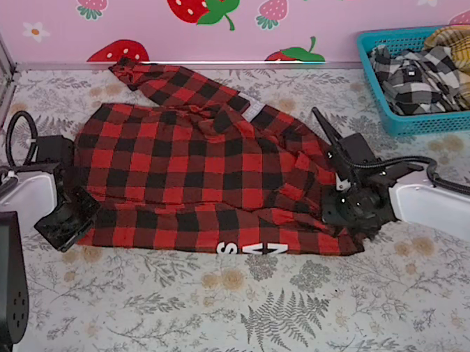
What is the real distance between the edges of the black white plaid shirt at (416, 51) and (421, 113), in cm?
16.3
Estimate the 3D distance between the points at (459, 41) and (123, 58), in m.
0.777
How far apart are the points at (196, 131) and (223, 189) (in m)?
0.143
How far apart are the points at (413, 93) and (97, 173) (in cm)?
66.8
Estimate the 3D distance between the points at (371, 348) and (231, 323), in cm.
23.2
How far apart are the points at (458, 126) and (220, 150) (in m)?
0.510
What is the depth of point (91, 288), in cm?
89.4
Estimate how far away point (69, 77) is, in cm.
121.8
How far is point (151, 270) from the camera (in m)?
0.915
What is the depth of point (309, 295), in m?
0.885
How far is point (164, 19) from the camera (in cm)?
117.2
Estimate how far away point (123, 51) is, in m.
1.249
